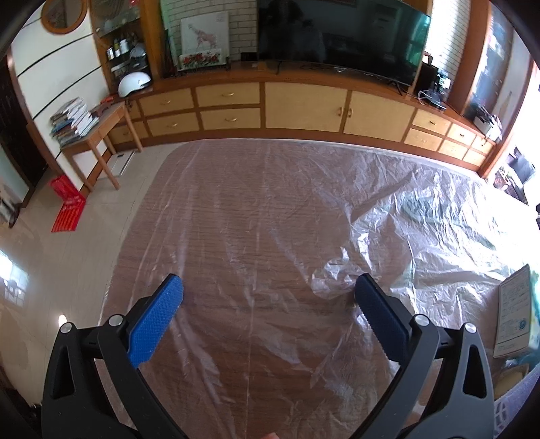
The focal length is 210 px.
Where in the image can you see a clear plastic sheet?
(387, 216)

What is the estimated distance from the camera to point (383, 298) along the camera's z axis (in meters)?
0.080

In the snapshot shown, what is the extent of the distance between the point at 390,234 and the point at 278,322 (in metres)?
0.098

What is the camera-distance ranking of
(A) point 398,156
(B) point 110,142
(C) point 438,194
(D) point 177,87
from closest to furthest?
(C) point 438,194 < (A) point 398,156 < (D) point 177,87 < (B) point 110,142

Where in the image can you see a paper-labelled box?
[514, 314]

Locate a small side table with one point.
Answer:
(98,134)

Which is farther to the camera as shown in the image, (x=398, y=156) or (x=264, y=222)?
(x=398, y=156)

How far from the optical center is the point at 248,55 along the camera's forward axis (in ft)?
4.187

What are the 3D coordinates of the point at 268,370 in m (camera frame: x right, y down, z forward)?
(0.000, 0.076, 0.085)

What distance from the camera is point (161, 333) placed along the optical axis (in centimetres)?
7.9

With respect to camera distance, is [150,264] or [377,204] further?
[377,204]

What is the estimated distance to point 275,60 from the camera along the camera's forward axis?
1.113 m

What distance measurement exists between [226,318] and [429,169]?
24.1cm

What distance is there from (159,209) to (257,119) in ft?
4.515

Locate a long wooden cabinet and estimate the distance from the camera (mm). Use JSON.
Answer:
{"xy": [303, 104], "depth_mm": 1212}

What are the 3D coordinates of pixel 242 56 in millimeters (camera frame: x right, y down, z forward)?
(-206, -1343, 1294)

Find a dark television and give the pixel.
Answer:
(337,30)

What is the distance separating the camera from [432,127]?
1.175m

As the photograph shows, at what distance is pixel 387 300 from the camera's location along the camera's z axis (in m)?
0.078

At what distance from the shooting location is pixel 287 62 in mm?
1195

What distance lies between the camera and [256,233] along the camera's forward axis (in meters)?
0.130

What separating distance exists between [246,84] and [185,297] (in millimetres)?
1353
